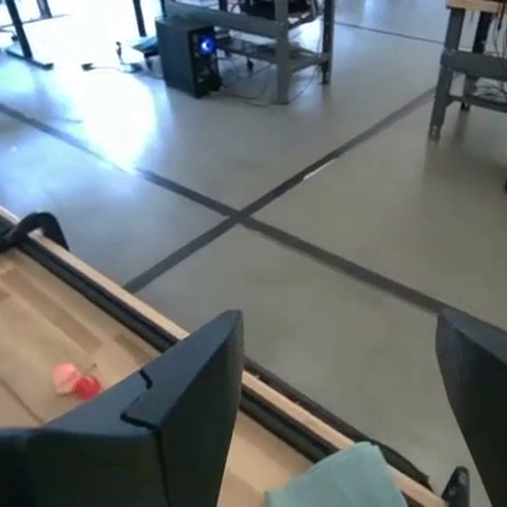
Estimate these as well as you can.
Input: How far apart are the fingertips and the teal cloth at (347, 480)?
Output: 37 cm in a straight line.
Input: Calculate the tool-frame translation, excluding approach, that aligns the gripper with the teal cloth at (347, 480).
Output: Move 2 cm to the right and 29 cm down.
